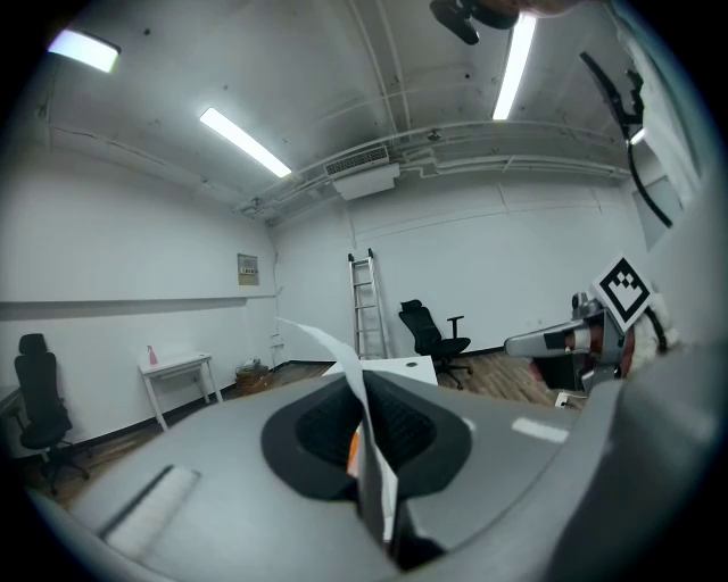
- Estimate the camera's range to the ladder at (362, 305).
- 2.58 metres.
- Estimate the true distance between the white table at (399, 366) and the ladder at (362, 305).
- The distance is about 1.76 metres.
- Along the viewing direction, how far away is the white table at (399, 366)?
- Looks like 0.83 metres.
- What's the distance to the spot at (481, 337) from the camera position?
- It's about 2.07 metres away.
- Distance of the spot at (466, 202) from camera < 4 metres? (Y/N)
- Y
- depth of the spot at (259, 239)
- Depth: 2.76 metres.
